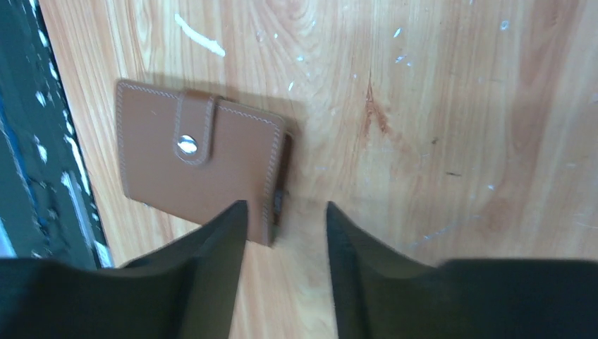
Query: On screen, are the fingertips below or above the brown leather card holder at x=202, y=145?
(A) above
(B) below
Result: B
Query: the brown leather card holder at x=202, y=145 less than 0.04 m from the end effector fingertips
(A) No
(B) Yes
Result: A
